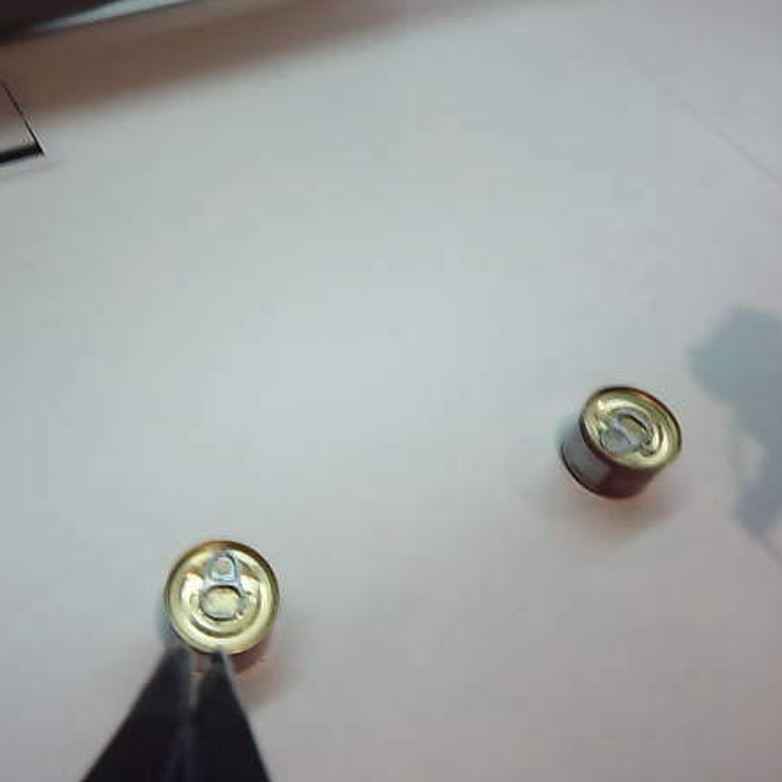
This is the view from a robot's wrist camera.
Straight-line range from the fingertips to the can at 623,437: 0.407 metres.
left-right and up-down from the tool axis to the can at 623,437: Right: 0.200 metres; down: 0.176 metres.
